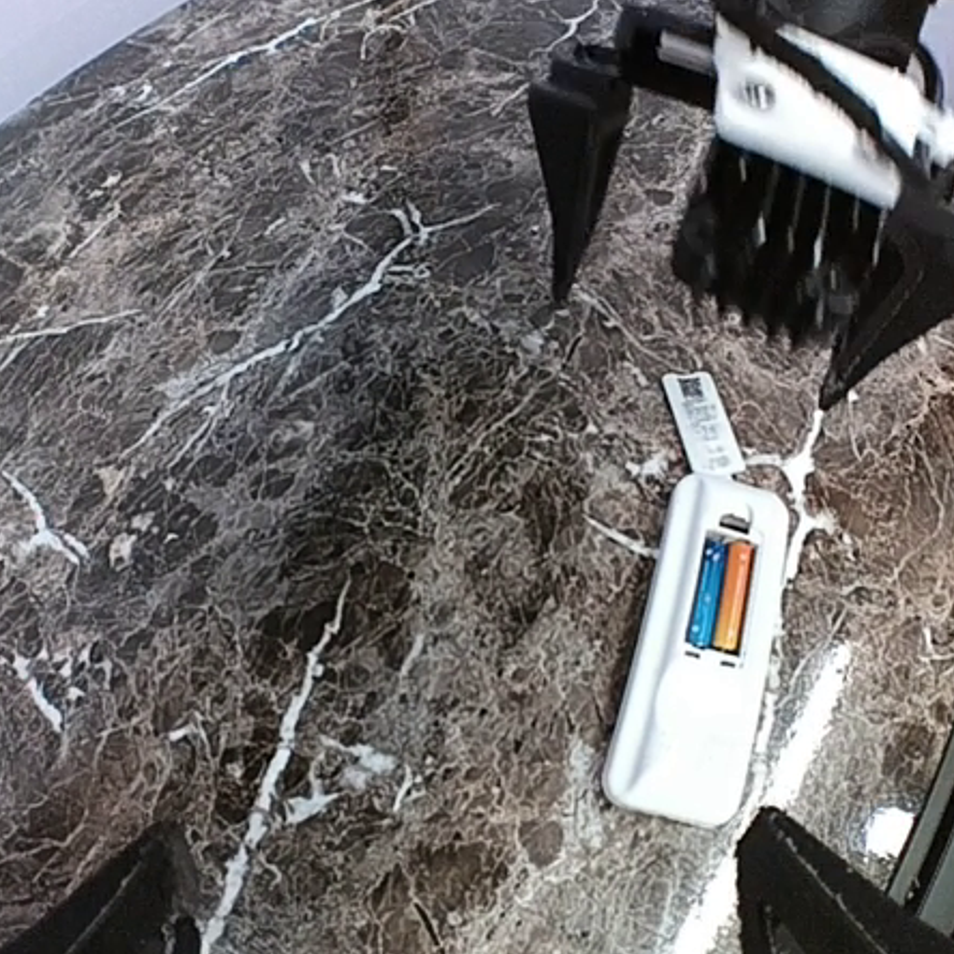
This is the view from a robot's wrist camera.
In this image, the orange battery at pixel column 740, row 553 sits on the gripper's right.
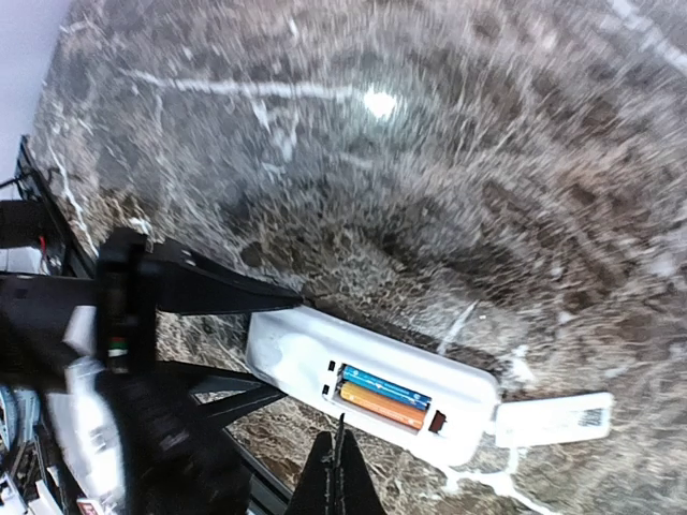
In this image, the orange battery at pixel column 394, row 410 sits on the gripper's right.
